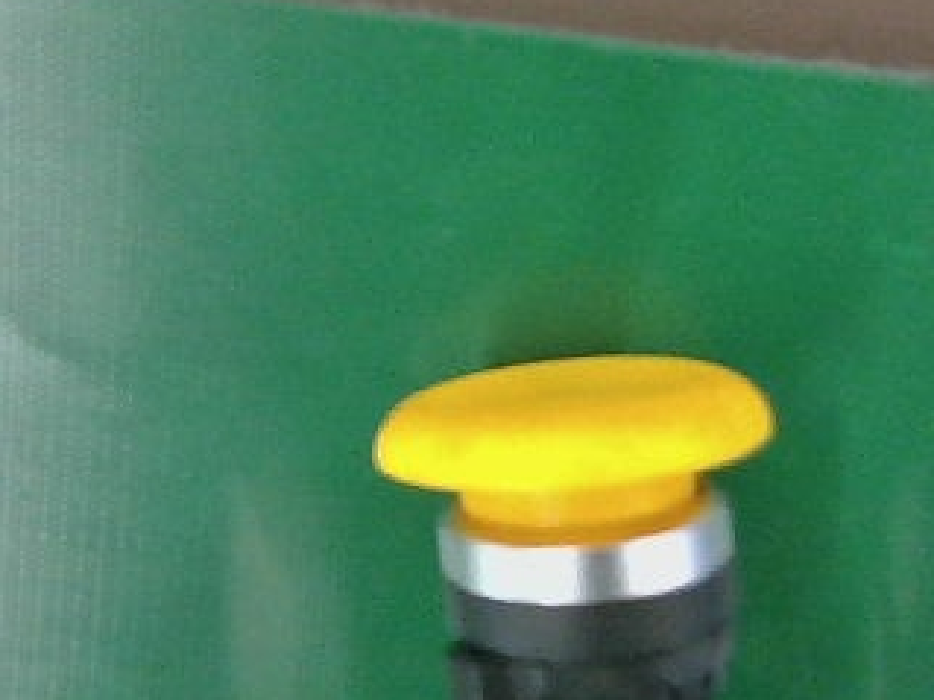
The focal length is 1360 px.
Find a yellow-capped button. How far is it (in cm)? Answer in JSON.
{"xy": [581, 446], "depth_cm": 13.5}
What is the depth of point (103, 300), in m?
0.152
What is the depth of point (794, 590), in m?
0.158
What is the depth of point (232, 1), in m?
0.146
